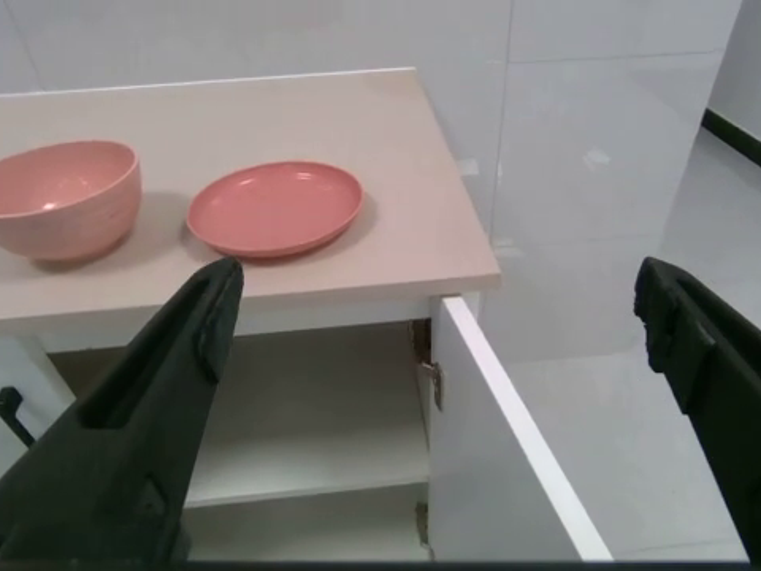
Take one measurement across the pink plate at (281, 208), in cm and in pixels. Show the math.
Physical size ≈ 16.7 cm
Edges: (187, 217), (362, 201)
Apparent size = √((362 − 187)² + (217 − 201)²) = 176 px
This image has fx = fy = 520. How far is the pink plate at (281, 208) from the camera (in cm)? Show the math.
Distance from the camera = focal length × physical size ÷ apparent size = 520 × 16.7 ÷ 176 = 49.3 cm
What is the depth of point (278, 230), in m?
0.496
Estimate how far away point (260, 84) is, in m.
0.841
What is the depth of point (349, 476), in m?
0.684
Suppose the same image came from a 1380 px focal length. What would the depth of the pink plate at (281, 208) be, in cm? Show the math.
Distance from the camera = focal length × physical size ÷ apparent size = 1380 × 16.7 ÷ 176 = 130.9 cm
